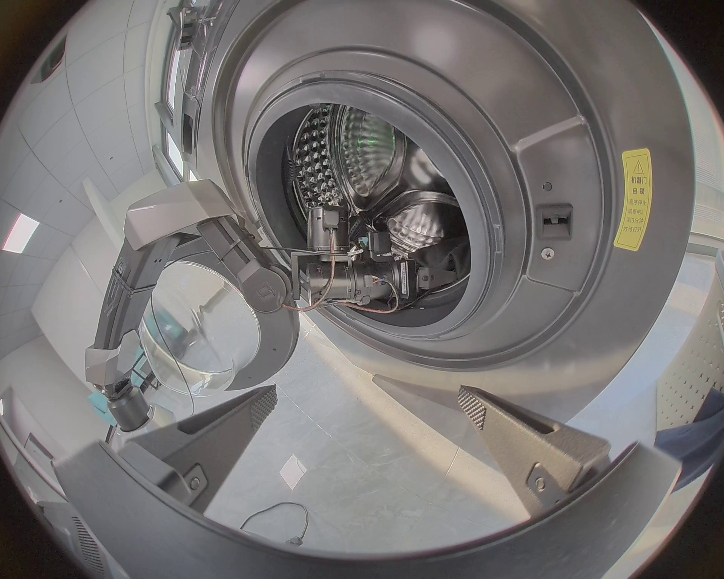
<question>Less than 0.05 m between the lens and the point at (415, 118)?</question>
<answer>No</answer>
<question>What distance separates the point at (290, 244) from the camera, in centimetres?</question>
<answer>Roughly 32.1 cm</answer>
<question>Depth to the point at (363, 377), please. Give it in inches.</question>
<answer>Roughly 24.2 in</answer>
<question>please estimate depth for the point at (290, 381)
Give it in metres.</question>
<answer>Roughly 0.750 m</answer>
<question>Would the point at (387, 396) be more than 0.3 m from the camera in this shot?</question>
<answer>Yes</answer>
